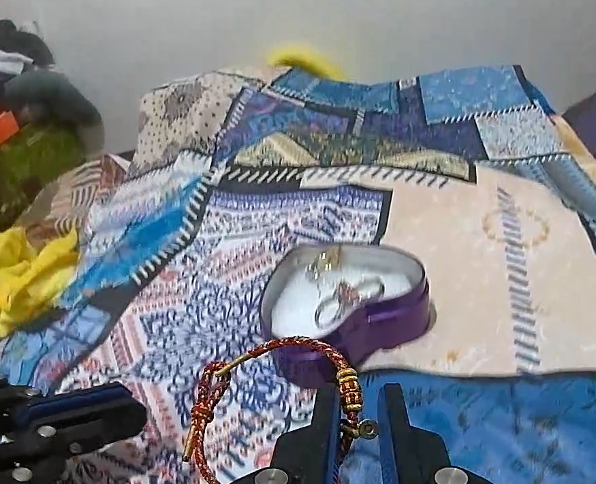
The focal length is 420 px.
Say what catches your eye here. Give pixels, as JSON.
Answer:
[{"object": "red braided bracelet", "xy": [269, 382]}]

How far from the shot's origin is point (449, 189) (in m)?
0.354

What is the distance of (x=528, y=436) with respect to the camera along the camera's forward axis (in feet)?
0.479

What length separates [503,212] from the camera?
12.15 inches

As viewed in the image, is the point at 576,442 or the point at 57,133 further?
the point at 57,133

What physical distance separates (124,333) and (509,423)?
244mm

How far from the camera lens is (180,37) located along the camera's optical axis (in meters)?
1.438

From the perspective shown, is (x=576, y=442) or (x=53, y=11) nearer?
(x=576, y=442)

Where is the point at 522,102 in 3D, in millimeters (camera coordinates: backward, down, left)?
(-622, -252, -374)

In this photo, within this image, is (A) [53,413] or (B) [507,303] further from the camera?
(B) [507,303]

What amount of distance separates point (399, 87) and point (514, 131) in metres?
0.310

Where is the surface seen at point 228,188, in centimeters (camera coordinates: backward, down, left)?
(-40.4, -5.3, 6.8)

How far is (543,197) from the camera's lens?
326 millimetres

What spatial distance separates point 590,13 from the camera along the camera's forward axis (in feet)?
3.458

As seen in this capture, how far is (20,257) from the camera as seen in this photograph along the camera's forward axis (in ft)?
2.194

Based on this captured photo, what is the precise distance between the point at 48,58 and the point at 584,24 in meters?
2.119

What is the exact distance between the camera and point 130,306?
0.953 ft

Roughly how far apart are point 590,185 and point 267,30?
1.270 meters
